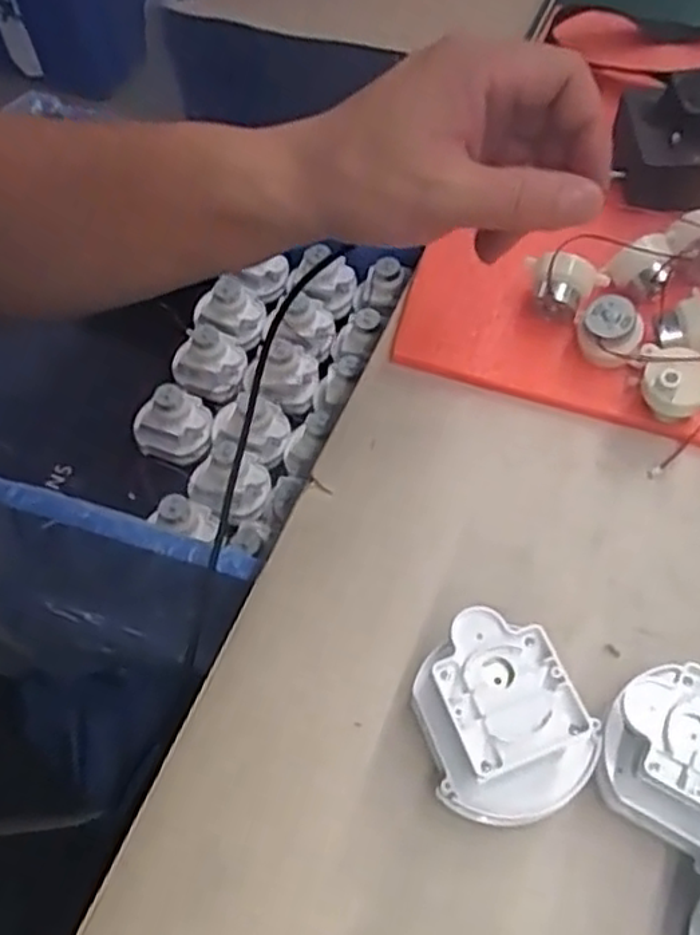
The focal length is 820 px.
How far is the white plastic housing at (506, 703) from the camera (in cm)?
30.7
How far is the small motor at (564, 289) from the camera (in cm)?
42.1
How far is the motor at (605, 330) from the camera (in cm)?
40.7
